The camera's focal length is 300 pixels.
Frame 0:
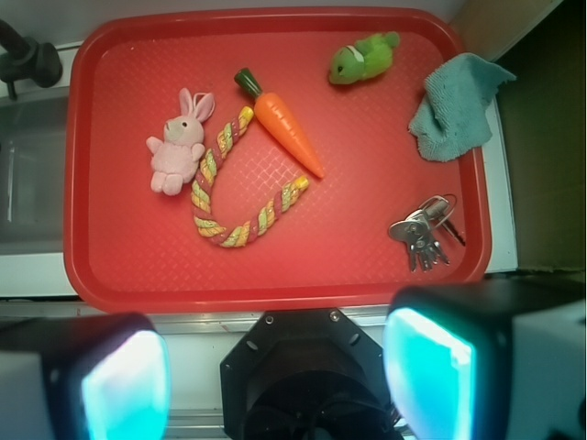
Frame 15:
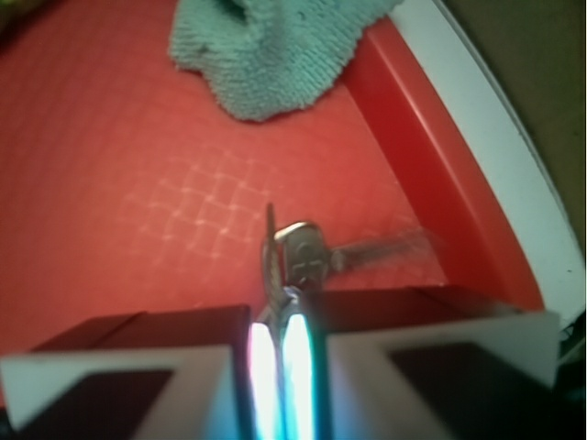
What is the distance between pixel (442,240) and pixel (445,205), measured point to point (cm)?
1.2 cm
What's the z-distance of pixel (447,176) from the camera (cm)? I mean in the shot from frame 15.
8.5 cm
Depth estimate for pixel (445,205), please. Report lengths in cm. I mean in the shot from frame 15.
8.9 cm
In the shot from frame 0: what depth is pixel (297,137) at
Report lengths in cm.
28.5 cm
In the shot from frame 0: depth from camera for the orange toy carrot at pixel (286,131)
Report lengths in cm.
28.4 cm
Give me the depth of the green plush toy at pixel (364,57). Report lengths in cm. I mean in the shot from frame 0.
27.5 cm
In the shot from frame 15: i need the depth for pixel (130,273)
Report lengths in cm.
9.3 cm
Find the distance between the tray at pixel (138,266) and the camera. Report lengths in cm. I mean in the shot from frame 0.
29.1 cm
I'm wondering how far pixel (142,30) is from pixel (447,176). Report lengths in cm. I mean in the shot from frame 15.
11.6 cm
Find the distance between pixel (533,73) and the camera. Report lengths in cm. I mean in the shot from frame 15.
9.4 cm
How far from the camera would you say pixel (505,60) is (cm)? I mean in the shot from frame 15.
10.1 cm
